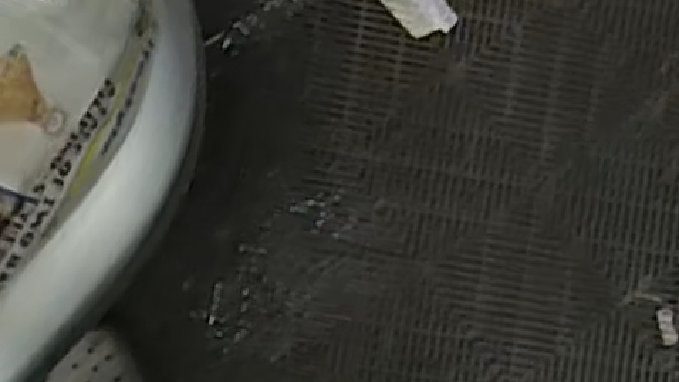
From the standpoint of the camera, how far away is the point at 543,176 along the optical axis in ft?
4.61

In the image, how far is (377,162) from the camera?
1.42m

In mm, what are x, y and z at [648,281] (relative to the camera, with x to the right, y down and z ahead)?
(435, 128, 1417)

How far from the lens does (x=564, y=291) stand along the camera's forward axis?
1.40 meters

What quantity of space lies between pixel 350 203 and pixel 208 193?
0.20 meters

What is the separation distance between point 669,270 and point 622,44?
327mm

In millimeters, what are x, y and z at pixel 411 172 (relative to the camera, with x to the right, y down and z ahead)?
(100, -26, 1414)

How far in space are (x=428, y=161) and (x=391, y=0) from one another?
23.2 centimetres

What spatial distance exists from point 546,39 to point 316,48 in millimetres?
326

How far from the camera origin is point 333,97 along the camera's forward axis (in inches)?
56.14

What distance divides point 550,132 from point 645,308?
280 mm

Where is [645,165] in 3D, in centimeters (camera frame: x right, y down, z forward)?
(43.4, -3.6, 142.5)

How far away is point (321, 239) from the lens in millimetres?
1405

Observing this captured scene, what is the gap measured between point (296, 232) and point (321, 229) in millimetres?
36

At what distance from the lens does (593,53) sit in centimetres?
142.5

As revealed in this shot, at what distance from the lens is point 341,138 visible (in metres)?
1.42

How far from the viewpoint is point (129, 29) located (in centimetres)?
65.1

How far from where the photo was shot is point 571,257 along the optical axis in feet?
4.61
